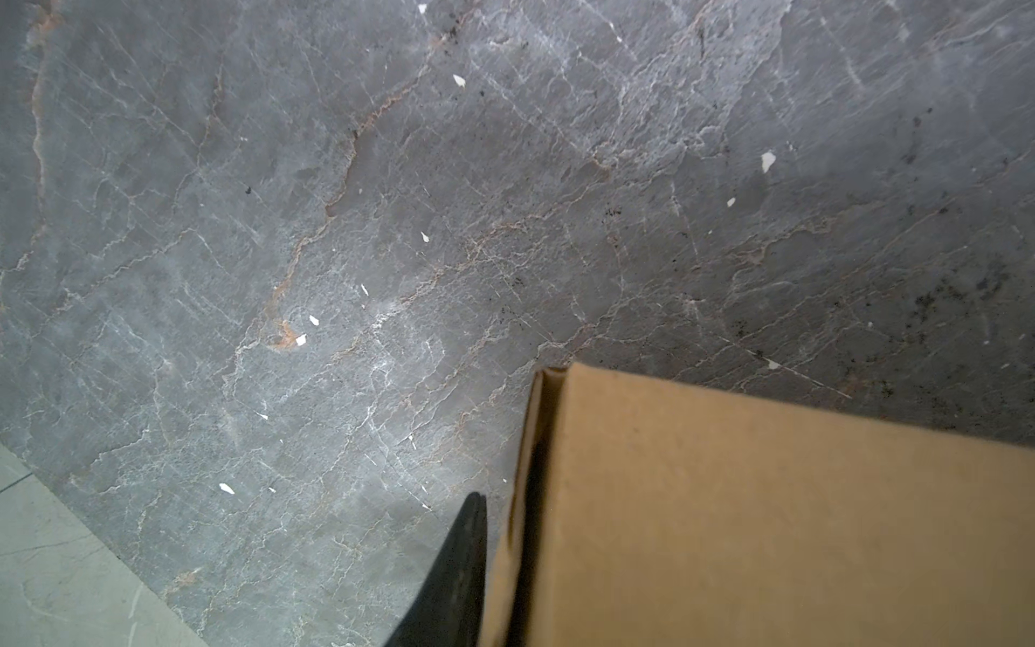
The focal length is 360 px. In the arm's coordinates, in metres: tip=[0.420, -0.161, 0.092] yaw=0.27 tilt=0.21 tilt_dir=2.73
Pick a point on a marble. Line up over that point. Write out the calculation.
Marble: at (717, 194)
Spot straight below the gripper: (541, 364)
Offset right in the picture ≈ 0.064 m
Offset up in the picture ≈ 0.071 m
Picture right, in the arm's axes = (cos(yaw), sin(yaw)) = (cos(0.27), sin(0.27)) = (0.964, 0.267)
Picture up, in the arm's axes = (-sin(yaw), cos(yaw)) = (-0.267, 0.964)
Move = offset right × picture right + offset up × picture up = 0.064 × (0.964, 0.267) + 0.071 × (-0.267, 0.964) = (0.043, 0.086) m
New position = tip + move = (0.420, -0.161) + (0.043, 0.086) = (0.463, -0.075) m
Distance to move = √(0.043² + 0.086²) = 0.096 m
Lined up already (within 0.02 m)? 0.096 ≥ 0.02, so no
